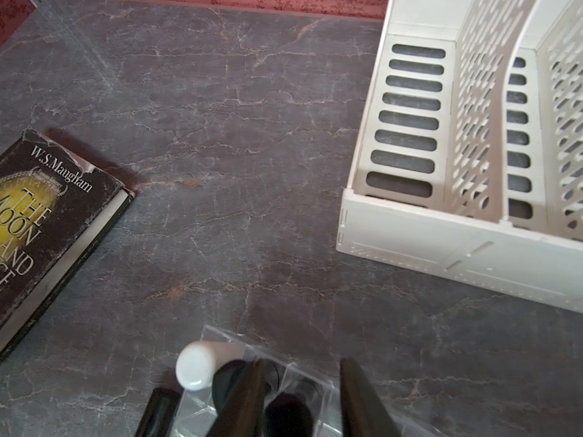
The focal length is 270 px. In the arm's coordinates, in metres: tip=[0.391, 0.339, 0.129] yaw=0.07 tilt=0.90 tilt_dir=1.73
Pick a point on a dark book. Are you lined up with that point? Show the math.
Dark book: pixel (5, 245)
Spot straight below the gripper: (315, 367)
Gap right in the image ≈ -0.269 m
Gap up in the image ≈ 0.086 m
Image right, in the arm's axes = (cos(yaw), sin(yaw)) = (cos(0.07), sin(0.07)) = (0.998, 0.070)
Image up, in the arm's axes = (-sin(yaw), cos(yaw)) = (-0.070, 0.998)
Move = gap right * image right + gap up * image up = -0.269 * (0.998, 0.070) + 0.086 * (-0.070, 0.998) = (-0.274, 0.067) m
Goal = tip + move = (0.391, 0.339) + (-0.274, 0.067) = (0.117, 0.406) m
Distance to move = sqrt((-0.274)^2 + 0.067^2) = 0.282 m
Lined up (within 0.02 m)? 0.282 >= 0.02, so no
